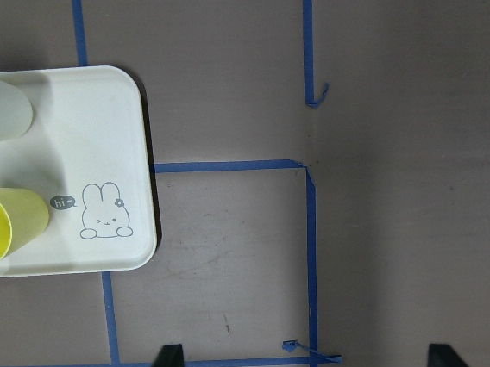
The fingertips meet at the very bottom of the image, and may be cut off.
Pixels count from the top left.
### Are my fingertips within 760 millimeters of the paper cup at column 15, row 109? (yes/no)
Yes.

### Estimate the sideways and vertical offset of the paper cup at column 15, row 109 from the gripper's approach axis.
277 millimeters to the left, 129 millimeters up.

